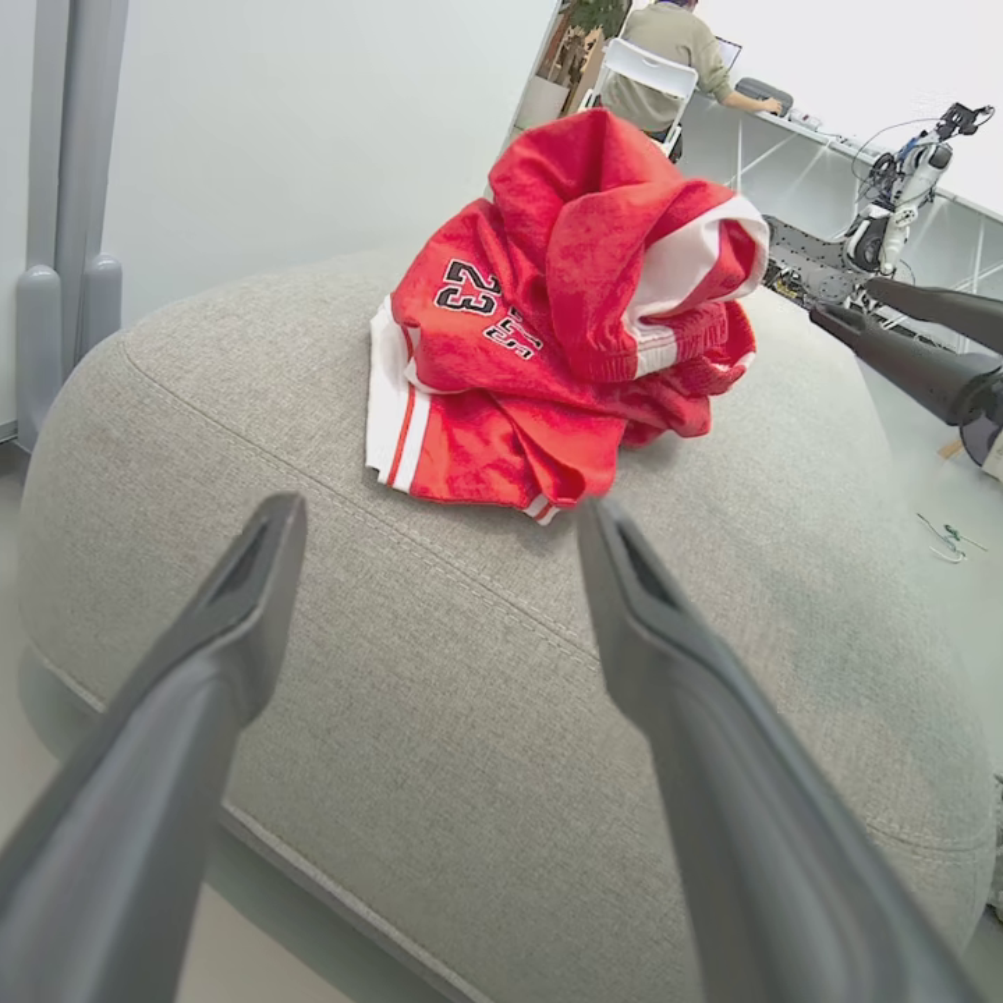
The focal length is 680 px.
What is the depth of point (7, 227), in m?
0.55
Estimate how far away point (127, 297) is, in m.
0.71
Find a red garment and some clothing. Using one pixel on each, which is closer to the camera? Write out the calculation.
Red garment: pixel (560, 325), depth ≈ 32.6 cm
Clothing: pixel (659, 36), depth ≈ 290.5 cm
Compare the depths: 32.6 < 290.5
Closer: red garment
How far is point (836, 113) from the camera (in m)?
3.14
